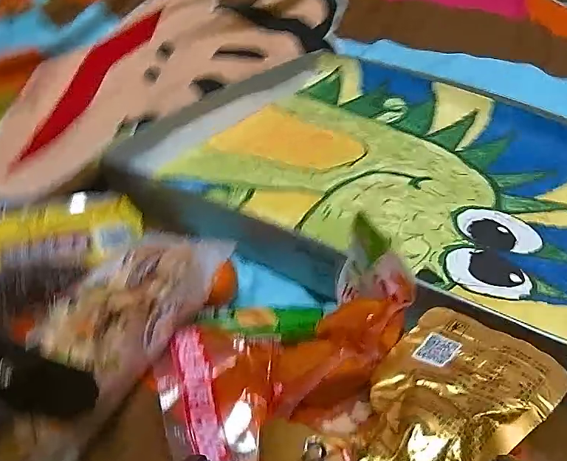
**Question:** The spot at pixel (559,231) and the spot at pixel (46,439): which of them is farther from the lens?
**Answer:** The spot at pixel (559,231) is the farther one.

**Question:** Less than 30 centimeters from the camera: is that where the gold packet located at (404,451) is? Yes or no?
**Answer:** yes

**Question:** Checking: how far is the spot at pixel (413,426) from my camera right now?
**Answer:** 14.8 centimeters or so.

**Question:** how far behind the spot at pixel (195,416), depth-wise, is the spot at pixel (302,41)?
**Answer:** 33.2 centimeters.

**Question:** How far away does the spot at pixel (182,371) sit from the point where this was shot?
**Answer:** Around 19.9 centimeters.

